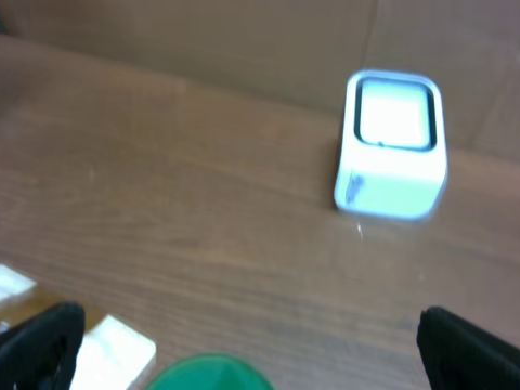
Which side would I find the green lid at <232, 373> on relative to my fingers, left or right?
left
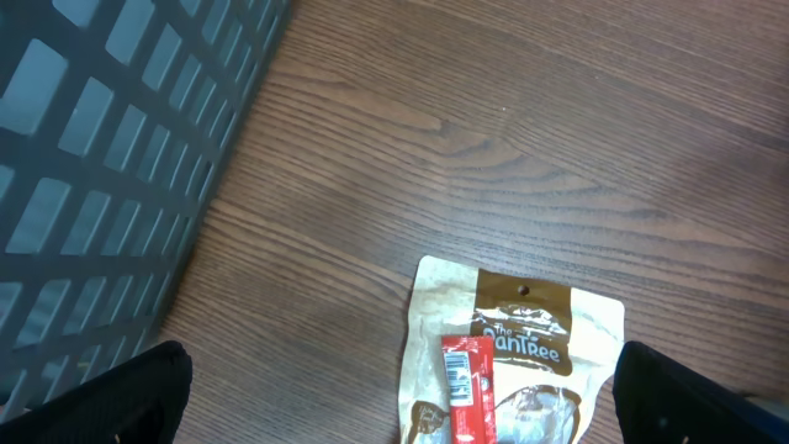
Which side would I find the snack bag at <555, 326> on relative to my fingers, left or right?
right
